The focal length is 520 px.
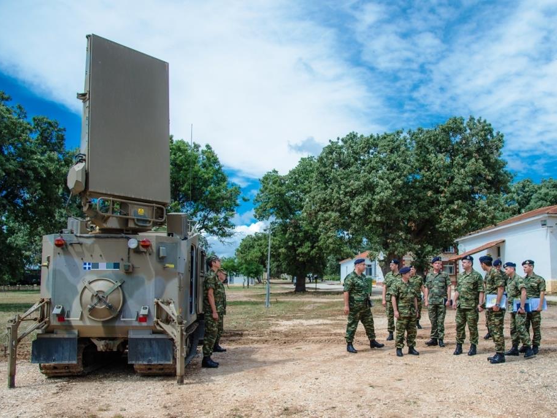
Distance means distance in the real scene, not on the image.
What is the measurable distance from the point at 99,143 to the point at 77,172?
0.56 m

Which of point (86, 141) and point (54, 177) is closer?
point (86, 141)

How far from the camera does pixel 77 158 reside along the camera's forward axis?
7902mm

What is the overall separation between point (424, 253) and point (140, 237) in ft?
65.4

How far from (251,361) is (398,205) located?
15833 mm

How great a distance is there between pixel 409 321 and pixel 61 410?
251 inches

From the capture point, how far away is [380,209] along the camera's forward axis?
23.6 m

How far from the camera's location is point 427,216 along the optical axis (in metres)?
24.0

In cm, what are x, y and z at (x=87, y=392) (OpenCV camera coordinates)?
(-268, 258, 730)

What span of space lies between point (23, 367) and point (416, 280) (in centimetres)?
835

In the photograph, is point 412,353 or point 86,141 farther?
point 412,353

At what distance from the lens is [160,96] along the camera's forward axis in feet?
28.5

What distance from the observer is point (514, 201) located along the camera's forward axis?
5703 centimetres

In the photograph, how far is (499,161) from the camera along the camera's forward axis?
24106 millimetres

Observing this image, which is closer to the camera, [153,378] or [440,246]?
[153,378]

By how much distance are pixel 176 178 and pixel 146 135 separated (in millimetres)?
24323

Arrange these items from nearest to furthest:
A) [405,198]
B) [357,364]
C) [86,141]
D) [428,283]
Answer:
[86,141]
[357,364]
[428,283]
[405,198]

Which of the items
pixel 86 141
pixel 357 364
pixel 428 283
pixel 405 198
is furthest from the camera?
pixel 405 198

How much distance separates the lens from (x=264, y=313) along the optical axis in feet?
69.7

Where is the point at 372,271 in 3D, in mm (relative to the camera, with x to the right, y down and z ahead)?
(12829, 8529, 71281)

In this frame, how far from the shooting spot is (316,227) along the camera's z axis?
4069cm

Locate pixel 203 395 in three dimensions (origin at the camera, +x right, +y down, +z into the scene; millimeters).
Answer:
(-1017, 2543, 7106)

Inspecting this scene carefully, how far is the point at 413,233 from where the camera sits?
25.5 m
